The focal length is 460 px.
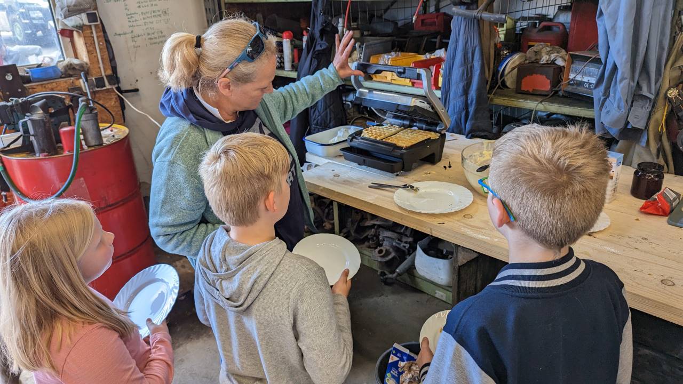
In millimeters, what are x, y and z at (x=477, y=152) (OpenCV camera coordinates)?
(558, -163, 1895)

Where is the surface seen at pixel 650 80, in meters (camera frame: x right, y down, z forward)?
(1.32, -0.48, 1.98)

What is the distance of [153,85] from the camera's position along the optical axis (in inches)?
138

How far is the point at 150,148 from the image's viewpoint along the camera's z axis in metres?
3.60

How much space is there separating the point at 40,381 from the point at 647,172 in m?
1.96

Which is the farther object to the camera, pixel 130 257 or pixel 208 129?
pixel 130 257

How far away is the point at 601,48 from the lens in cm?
208

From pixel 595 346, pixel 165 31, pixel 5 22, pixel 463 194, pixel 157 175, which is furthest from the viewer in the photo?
pixel 165 31

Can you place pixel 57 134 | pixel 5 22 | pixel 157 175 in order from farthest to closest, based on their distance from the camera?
1. pixel 5 22
2. pixel 57 134
3. pixel 157 175

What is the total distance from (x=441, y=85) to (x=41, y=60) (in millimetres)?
2599

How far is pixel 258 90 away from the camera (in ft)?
4.97

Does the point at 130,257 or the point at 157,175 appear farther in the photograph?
the point at 130,257

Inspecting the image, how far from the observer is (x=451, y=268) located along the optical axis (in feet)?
7.43

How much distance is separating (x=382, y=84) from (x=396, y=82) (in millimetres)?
147

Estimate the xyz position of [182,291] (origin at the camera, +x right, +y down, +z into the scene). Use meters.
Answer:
(-0.95, 0.59, 2.75)

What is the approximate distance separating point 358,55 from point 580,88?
4.40 feet

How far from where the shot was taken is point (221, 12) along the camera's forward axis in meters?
3.73

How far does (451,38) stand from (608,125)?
0.93 m

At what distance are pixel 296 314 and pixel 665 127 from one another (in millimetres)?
1902

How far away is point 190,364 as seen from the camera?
225cm

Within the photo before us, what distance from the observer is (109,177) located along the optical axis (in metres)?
2.40

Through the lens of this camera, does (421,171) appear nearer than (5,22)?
Yes

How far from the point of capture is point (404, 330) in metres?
2.36
